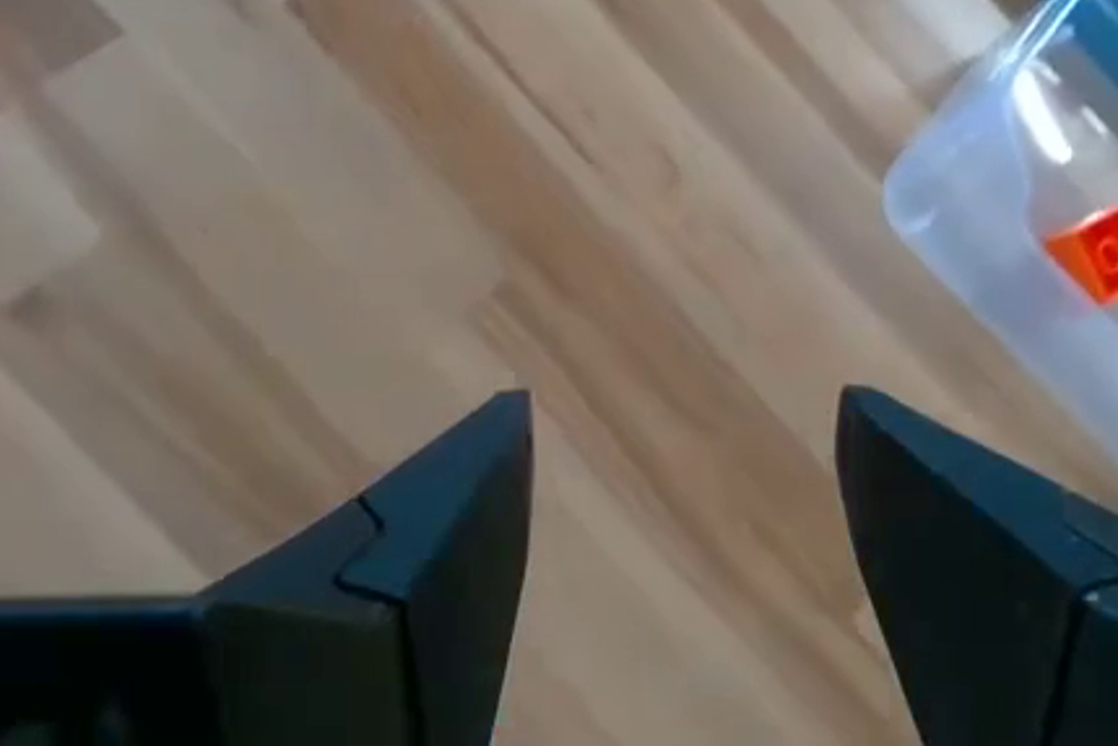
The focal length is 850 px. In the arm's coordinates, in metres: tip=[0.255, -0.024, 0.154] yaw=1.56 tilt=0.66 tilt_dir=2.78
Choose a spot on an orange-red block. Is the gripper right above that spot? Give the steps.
Orange-red block: pixel (1106, 256)
Where the gripper would land: (507, 466)
Offset right in the image ≈ 0.237 m
Offset up in the image ≈ 0.086 m
Image right, in the arm's axes = (cos(yaw), sin(yaw)) = (cos(1.56), sin(1.56)) = (0.011, 1.000)
Image up, in the arm's axes = (-sin(yaw), cos(yaw)) = (-1.000, 0.011)
Move = offset right × image right + offset up × image up = 0.237 × (0.011, 1.000) + 0.086 × (-1.000, 0.011) = (-0.083, 0.238) m
New position = tip + move = (0.255, -0.024) + (-0.083, 0.238) = (0.172, 0.214) m
Length of the move = √((-0.083)² + 0.238²) = 0.252 m
Lined up (within 0.02 m)? 0.252 ≥ 0.02, so no
